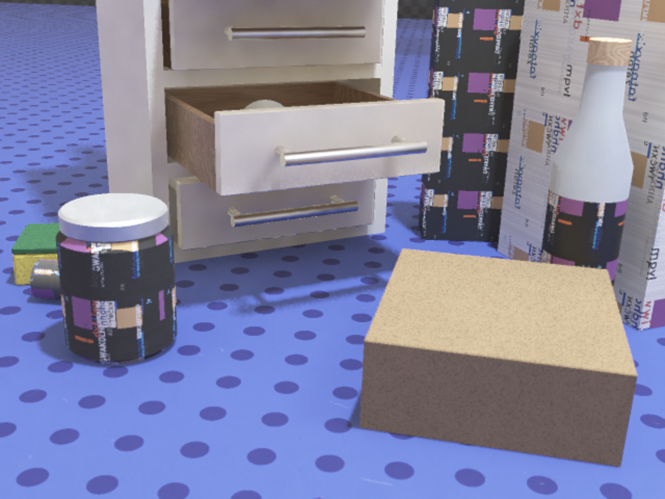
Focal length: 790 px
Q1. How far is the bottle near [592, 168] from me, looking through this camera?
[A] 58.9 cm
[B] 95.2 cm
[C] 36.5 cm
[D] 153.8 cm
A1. [A] 58.9 cm

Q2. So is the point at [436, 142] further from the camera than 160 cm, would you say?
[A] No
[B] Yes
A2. [A] No

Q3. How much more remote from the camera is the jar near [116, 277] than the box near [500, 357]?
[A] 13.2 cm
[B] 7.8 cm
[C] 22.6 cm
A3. [B] 7.8 cm

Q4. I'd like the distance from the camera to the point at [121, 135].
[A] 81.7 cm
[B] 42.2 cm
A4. [A] 81.7 cm

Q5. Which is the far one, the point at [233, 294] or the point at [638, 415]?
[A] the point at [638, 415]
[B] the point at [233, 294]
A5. [B] the point at [233, 294]

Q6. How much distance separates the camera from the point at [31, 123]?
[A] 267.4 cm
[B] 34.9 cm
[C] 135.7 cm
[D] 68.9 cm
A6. [C] 135.7 cm

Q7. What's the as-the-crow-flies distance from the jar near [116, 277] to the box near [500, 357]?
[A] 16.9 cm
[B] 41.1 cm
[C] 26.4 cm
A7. [C] 26.4 cm

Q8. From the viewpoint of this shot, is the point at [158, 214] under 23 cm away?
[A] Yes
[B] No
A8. [B] No

